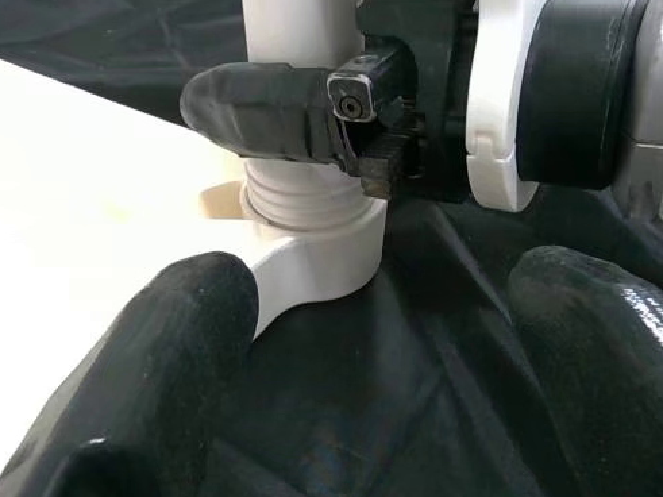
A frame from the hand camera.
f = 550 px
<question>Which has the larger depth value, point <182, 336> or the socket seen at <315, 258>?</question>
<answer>The socket seen at <315, 258> is farther.</answer>
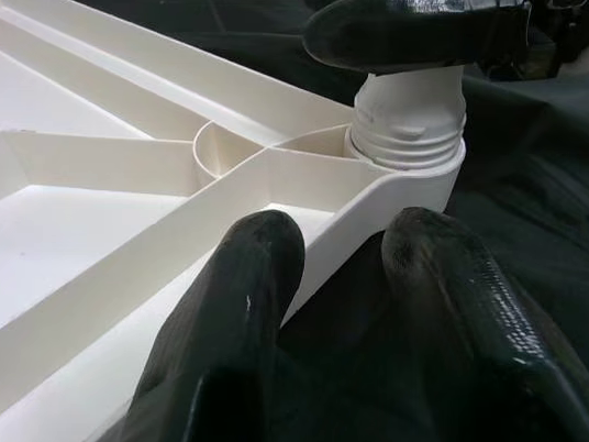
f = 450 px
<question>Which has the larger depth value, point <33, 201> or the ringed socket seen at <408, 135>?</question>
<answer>Point <33, 201> is farther.</answer>
